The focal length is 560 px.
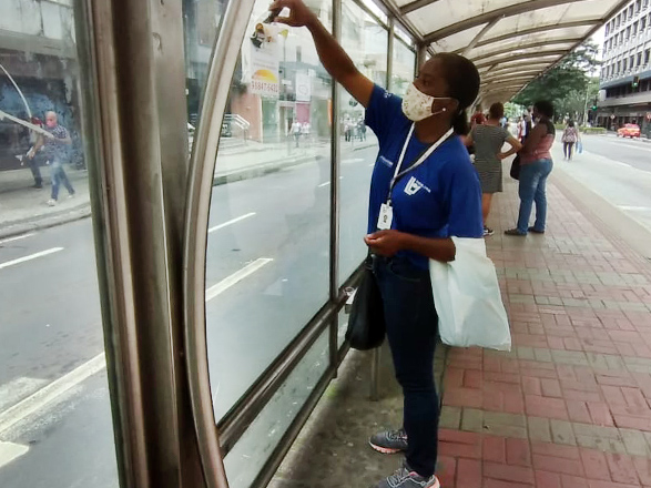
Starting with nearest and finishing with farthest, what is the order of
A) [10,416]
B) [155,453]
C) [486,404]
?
[10,416] < [155,453] < [486,404]

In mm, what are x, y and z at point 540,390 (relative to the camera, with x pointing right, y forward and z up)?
(1323, 3367, -903)

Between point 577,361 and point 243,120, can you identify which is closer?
point 243,120

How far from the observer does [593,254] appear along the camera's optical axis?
6.63 metres

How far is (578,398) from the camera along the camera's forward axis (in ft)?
10.8

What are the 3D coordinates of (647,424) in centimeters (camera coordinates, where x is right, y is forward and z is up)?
(177, 300, -99)

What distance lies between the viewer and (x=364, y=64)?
3930 millimetres

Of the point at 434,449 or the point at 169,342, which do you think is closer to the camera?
the point at 169,342

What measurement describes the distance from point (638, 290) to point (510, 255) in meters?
1.52

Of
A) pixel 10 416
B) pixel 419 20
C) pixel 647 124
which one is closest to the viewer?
pixel 10 416

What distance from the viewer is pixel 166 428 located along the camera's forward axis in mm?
1513

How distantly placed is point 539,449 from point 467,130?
67.5 inches

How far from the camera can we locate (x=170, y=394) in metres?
1.49

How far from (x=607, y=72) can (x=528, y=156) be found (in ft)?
245

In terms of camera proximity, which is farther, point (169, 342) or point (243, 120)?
point (243, 120)

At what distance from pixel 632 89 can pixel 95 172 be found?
2665 inches

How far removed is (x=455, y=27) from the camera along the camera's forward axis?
541 centimetres

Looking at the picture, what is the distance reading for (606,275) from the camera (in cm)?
579

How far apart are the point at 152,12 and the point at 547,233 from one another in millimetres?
7438

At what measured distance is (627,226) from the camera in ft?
27.4

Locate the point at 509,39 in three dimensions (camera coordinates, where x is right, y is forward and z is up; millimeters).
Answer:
(2442, 7274, 2709)

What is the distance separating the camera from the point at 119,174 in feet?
4.23

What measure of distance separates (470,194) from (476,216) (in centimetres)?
9
